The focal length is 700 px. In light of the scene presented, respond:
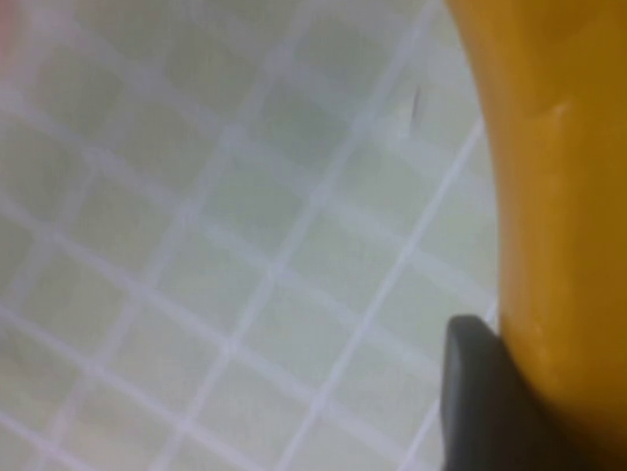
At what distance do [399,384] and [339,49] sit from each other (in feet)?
0.542

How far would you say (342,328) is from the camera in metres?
0.336

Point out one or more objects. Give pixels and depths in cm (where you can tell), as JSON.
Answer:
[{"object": "green checked cloth", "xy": [190, 244], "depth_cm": 33.9}, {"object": "banana", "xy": [588, 186]}]

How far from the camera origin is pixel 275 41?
13.55 inches

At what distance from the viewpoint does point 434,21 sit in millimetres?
345

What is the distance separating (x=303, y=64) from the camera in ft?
1.128

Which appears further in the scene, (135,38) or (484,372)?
(135,38)

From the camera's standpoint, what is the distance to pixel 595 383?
0.266ft

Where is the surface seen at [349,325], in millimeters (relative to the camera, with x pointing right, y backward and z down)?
(18, -336, 44)

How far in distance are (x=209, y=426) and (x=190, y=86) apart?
16.3cm

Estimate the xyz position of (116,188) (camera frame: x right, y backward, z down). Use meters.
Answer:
(-0.095, -0.340, -0.023)

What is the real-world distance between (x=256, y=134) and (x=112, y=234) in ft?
0.274

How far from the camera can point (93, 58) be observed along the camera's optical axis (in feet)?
1.128

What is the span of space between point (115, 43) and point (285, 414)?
0.196 metres

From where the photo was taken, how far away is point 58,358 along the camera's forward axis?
13.13 inches

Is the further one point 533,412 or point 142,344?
point 142,344

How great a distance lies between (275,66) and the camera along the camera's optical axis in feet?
1.128
